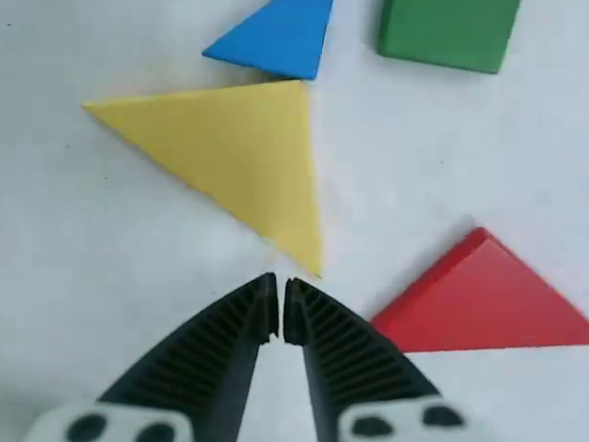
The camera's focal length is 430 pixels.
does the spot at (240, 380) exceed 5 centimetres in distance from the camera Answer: yes
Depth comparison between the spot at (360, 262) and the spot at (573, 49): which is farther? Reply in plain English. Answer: Of the spot at (360, 262) and the spot at (573, 49), the one farther from the camera is the spot at (360, 262).
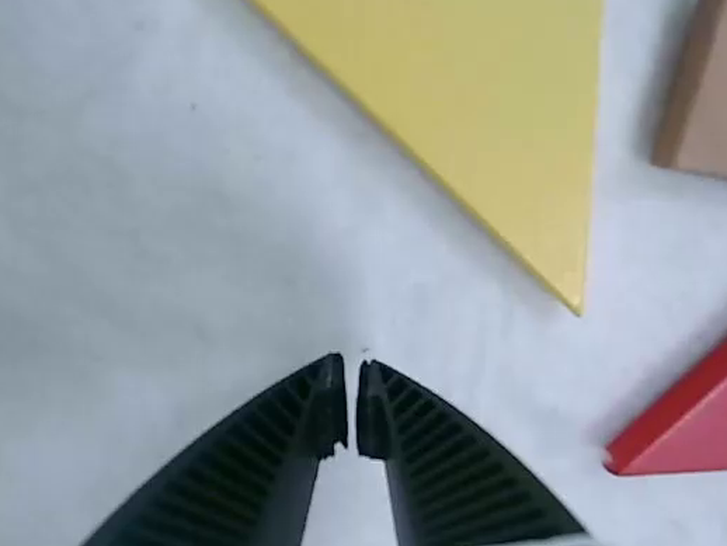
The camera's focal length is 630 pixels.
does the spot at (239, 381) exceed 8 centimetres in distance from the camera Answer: yes
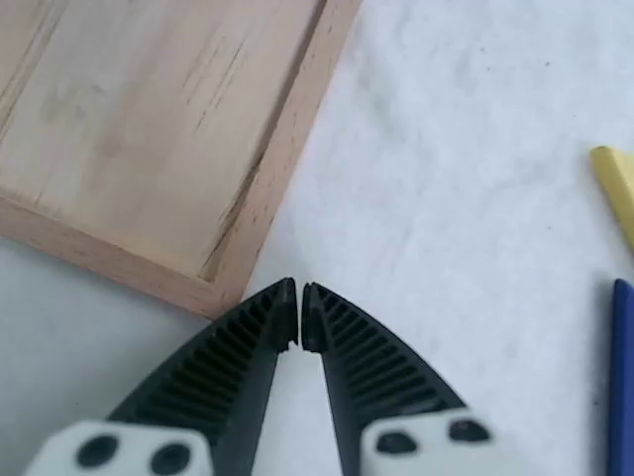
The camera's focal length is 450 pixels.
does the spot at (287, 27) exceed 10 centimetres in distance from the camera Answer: yes
